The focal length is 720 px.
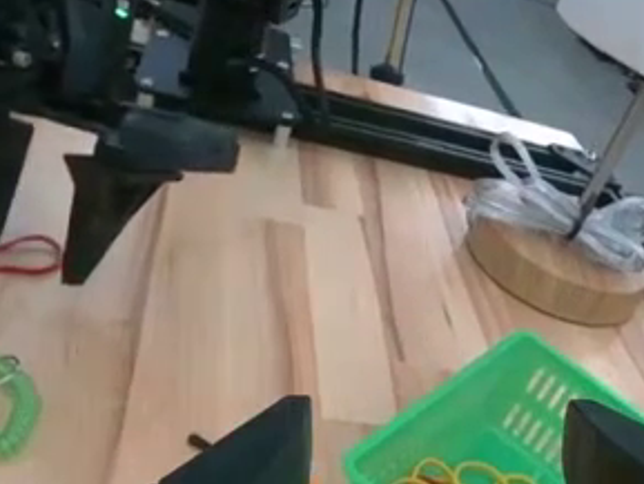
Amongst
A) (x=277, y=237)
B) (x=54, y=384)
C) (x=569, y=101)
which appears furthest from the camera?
(x=569, y=101)

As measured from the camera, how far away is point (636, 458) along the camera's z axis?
80 millimetres

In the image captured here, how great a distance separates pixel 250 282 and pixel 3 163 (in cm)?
14.4

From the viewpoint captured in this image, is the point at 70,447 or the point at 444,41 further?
the point at 444,41

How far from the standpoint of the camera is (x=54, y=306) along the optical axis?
374 millimetres

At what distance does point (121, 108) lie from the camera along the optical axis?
350 mm

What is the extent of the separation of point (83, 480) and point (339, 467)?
0.112 metres

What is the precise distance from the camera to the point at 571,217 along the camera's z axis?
0.499 metres

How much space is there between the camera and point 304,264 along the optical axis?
46.5cm

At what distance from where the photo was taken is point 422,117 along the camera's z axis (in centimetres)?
67.5

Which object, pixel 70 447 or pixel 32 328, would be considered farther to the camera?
pixel 32 328

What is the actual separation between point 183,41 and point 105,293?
1.072ft

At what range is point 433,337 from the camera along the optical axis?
1.430 feet

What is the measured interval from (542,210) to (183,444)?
298 millimetres

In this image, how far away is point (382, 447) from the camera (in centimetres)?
28.1

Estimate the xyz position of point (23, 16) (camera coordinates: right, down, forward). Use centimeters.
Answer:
(-12.0, -9.0, 31.2)

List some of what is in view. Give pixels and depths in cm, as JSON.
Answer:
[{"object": "green tray", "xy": [513, 420], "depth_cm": 37.0}]

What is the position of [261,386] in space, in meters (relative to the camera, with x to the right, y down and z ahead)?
(-0.030, 0.073, 0.364)
